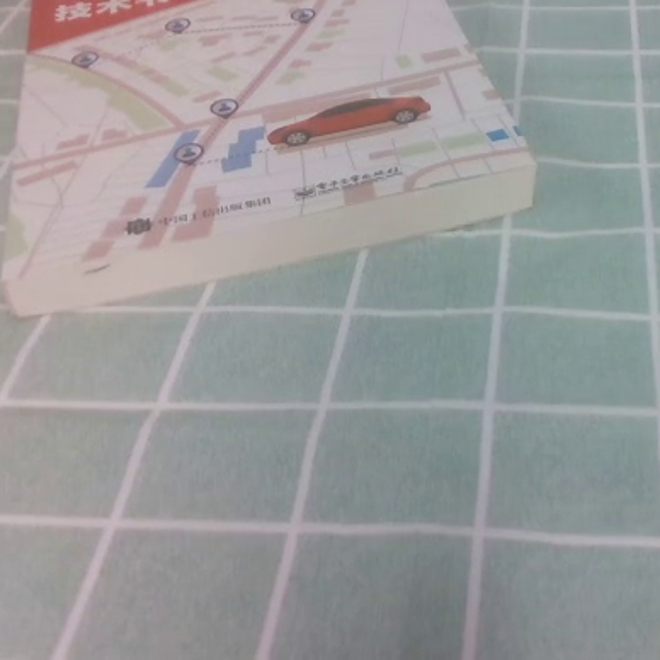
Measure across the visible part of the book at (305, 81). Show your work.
True span ≈ 17.1 cm
Edges: (16, 143), (469, 46)
Span in the image = sqrt((469 - 16)^2 + (143 - 46)^2) = 463 px
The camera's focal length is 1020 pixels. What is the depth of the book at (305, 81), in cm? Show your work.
Distance = focal length * true span / span in the image = 1020 * 17.1 / 463 = 37.7 cm
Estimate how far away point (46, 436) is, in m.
0.290
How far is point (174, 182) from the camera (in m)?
0.351
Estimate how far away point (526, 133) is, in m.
0.386
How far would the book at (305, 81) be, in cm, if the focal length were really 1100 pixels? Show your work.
Distance = focal length * true span / span in the image = 1100 * 17.1 / 463 = 40.6 cm
